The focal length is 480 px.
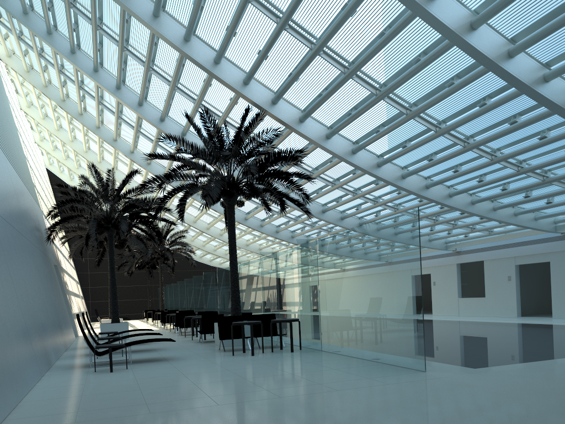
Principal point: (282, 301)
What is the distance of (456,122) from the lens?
1179cm

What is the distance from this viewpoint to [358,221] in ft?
71.8

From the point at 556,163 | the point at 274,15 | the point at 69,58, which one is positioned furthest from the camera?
the point at 69,58

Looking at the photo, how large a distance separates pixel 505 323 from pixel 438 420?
15095mm

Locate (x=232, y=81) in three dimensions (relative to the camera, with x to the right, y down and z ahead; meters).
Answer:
(-1.43, -6.21, 13.61)

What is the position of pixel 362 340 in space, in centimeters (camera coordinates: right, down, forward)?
(159, 78, 954)

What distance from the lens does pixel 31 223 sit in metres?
15.4

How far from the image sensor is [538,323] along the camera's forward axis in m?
17.3

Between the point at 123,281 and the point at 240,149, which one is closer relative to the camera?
the point at 240,149

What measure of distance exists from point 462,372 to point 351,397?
2381mm

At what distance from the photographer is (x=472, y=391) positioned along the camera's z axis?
239 inches

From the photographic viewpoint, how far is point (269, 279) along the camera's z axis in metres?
13.9

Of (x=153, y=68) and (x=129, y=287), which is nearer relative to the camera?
(x=153, y=68)

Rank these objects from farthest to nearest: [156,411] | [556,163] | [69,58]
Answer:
[69,58]
[556,163]
[156,411]

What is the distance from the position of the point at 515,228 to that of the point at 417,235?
13976mm

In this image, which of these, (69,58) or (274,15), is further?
(69,58)

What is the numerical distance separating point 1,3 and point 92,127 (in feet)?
22.9

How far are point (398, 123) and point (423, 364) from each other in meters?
7.49

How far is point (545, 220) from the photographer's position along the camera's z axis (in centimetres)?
1768

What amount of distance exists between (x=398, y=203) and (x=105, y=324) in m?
12.2

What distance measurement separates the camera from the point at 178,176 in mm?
13595

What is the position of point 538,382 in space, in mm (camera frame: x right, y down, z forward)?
(3424, 1086, 6427)

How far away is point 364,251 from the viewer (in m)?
9.30
